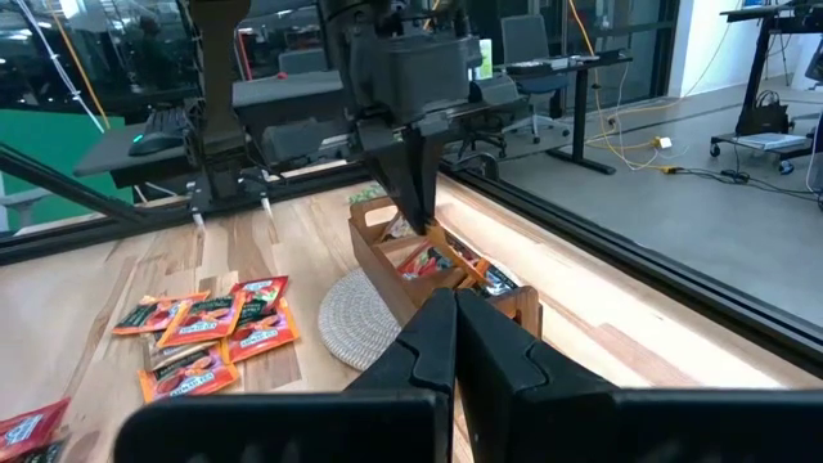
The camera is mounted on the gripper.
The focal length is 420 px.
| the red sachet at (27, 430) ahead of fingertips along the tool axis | 13.7 centimetres |
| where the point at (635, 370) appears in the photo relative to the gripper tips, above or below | below |
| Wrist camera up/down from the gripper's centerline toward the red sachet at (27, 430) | down |
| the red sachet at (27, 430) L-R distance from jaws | left 30.1 centimetres |
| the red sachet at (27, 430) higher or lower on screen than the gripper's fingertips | lower |
